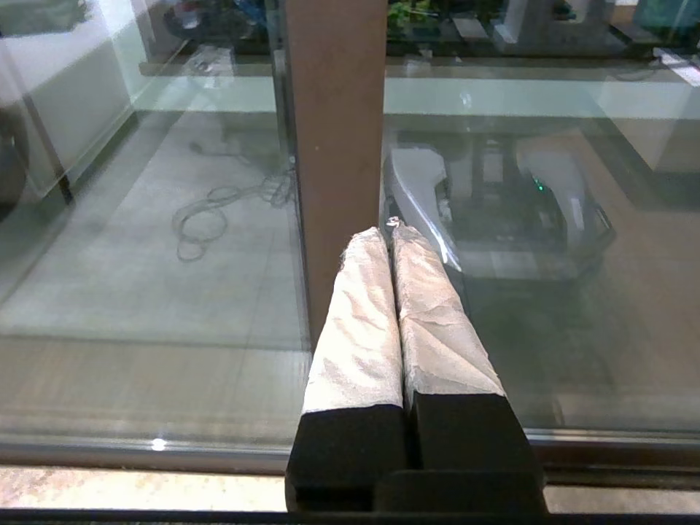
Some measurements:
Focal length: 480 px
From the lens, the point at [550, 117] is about 49 cm away.
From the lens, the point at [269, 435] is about 93 cm away.
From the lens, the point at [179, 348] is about 74 cm away.
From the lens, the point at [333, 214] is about 52 cm away.
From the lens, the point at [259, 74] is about 44 cm away.
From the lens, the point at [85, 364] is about 77 cm away.
